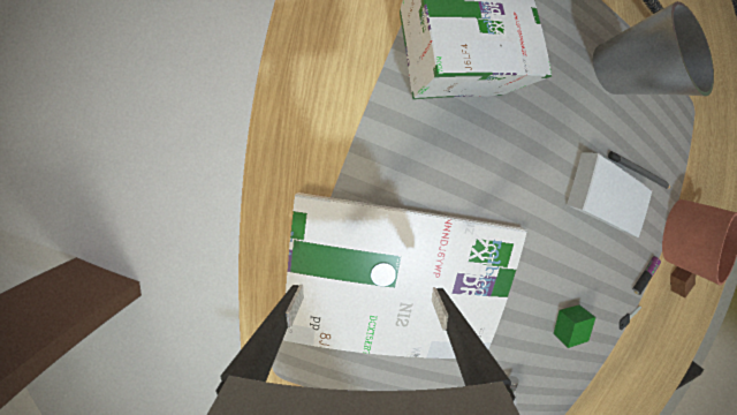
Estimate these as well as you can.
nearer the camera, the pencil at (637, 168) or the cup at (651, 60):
the cup
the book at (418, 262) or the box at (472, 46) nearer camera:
the box
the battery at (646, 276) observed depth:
23.5 cm
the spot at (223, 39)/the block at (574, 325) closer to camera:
the block at (574, 325)
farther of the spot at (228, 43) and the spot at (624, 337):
the spot at (228, 43)
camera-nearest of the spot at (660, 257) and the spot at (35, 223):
the spot at (660, 257)
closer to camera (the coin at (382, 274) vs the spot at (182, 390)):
the coin at (382, 274)
